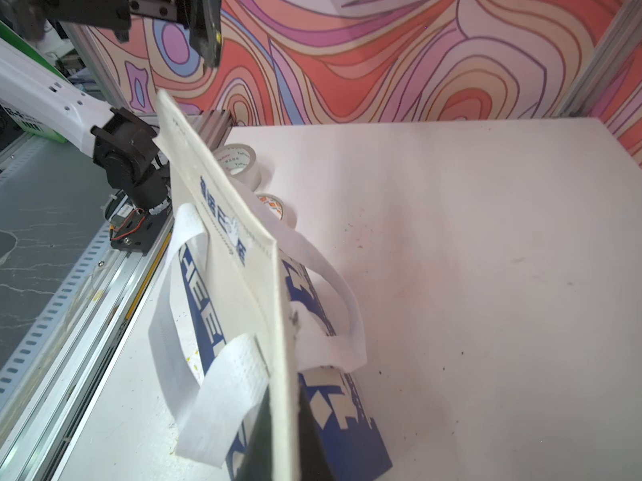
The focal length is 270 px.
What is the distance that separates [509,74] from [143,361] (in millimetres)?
784

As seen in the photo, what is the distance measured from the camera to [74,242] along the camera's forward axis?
42.6 centimetres

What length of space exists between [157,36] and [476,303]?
742 millimetres

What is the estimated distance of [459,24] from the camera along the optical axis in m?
0.519

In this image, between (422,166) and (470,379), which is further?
(422,166)

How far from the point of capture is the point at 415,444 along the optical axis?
0.272 m

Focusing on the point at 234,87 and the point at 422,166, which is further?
the point at 234,87

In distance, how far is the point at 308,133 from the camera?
0.582 metres

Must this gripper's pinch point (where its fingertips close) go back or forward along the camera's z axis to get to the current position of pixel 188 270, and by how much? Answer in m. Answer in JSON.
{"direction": "forward", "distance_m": 0.064}

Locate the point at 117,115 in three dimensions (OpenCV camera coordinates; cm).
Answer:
(-29.5, -17.0, 35.6)

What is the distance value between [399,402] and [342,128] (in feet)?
1.581

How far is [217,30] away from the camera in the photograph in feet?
0.656

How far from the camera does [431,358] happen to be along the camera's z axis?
0.317 m

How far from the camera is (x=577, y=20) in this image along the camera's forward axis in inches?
20.14

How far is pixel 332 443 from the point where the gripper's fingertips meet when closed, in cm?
4.3

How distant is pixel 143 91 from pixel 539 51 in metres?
0.847

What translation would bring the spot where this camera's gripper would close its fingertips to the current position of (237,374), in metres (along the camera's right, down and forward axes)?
(-0.021, -0.003, 0.005)

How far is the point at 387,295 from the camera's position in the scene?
0.361m

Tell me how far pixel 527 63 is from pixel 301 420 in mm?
720

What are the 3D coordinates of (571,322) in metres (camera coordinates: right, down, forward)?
(0.277, 0.085, 0.339)

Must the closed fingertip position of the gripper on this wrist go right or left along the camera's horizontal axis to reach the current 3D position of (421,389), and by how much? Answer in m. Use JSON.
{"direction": "right", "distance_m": 0.114}

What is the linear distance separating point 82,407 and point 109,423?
4.5 cm

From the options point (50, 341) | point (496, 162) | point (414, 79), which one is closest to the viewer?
point (50, 341)

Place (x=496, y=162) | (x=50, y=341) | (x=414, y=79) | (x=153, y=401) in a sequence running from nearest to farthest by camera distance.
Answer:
1. (x=153, y=401)
2. (x=50, y=341)
3. (x=496, y=162)
4. (x=414, y=79)

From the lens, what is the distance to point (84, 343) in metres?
0.327

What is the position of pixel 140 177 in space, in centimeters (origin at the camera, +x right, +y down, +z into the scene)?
(-28.2, -9.1, 38.7)

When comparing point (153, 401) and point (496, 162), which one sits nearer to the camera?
point (153, 401)
